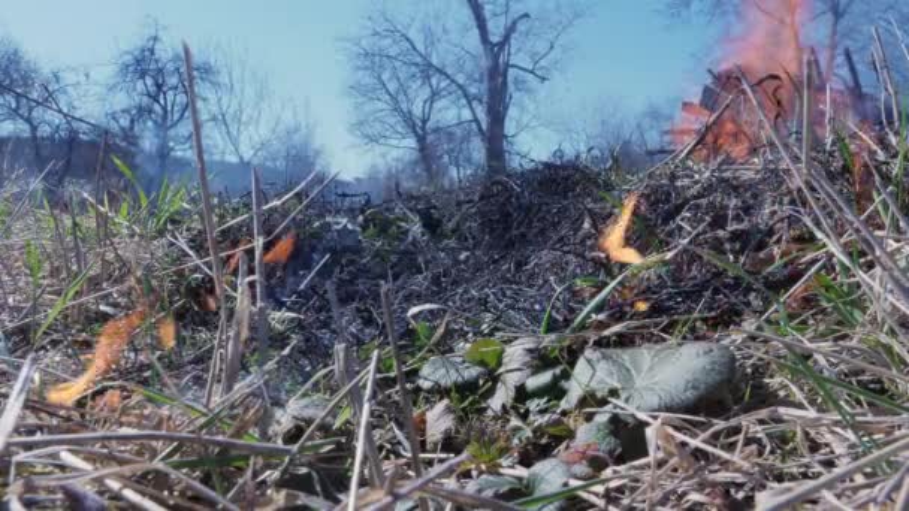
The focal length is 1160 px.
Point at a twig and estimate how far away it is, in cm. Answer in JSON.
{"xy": [207, 218], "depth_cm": 69.1}
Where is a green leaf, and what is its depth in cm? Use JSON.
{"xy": [63, 301], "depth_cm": 90.1}
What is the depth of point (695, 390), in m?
0.764
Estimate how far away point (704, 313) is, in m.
0.934
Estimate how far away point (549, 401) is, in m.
0.840
